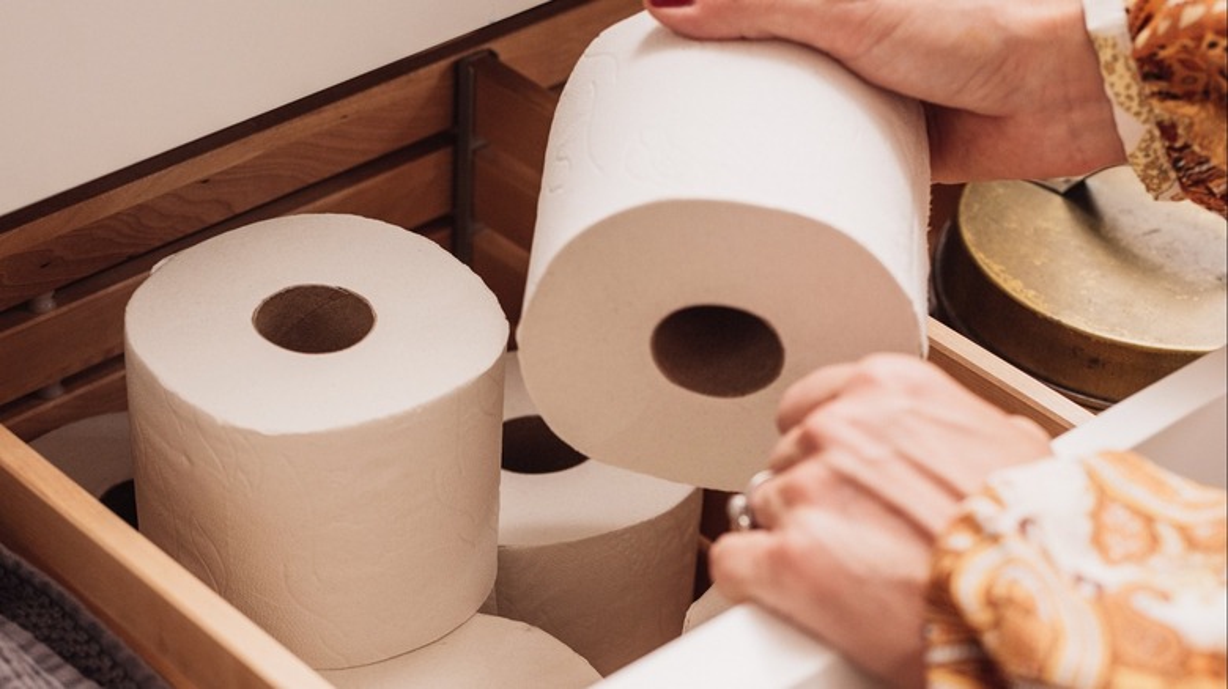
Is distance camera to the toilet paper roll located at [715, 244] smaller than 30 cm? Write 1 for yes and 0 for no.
0
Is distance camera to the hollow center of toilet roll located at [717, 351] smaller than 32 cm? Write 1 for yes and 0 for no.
0
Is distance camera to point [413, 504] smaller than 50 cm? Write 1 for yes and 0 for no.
0
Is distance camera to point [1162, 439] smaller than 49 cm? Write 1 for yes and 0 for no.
0
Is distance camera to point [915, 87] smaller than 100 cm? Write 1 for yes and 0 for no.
1
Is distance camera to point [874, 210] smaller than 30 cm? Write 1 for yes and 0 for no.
0
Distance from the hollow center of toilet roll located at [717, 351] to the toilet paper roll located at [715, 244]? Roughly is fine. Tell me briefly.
Somewhere around 7 cm.
